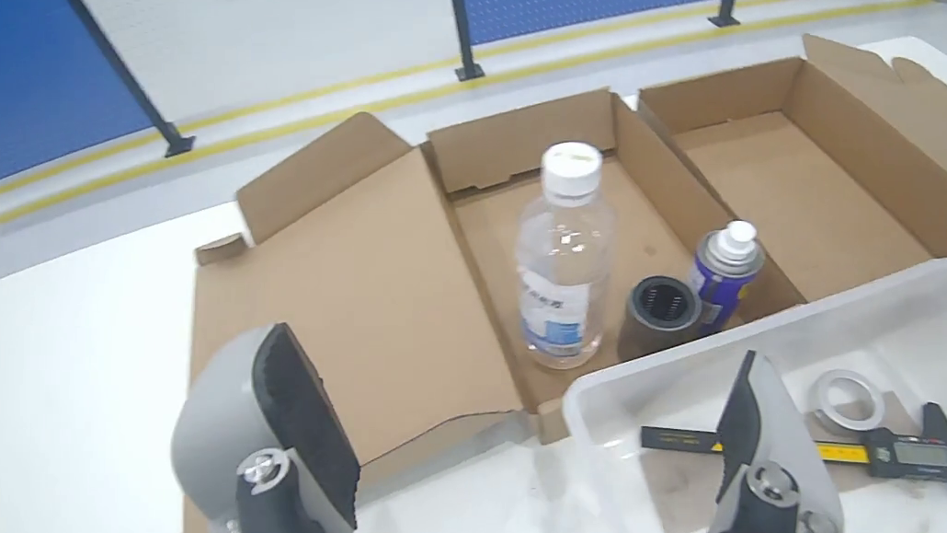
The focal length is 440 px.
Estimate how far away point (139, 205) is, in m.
1.885
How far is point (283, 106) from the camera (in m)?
2.125
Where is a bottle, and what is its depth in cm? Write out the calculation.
Pixel: (564, 231)
Opposite edges: (517, 251), (610, 258)
Span in pixels = sqrt((610 - 517)^2 + (258 - 251)^2) = 93 px
Real span ≈ 5.8 cm
Depth = focal length * real span / span in pixels = 440 * 5.8 / 93 = 27.4 cm
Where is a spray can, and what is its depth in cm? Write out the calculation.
Pixel: (728, 259)
Opposite edges: (694, 260), (744, 290)
Span in pixels = sqrt((744 - 694)^2 + (290 - 260)^2) = 58 px
Real span ≈ 4.1 cm
Depth = focal length * real span / span in pixels = 440 * 4.1 / 58 = 31.1 cm
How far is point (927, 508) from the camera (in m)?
0.289
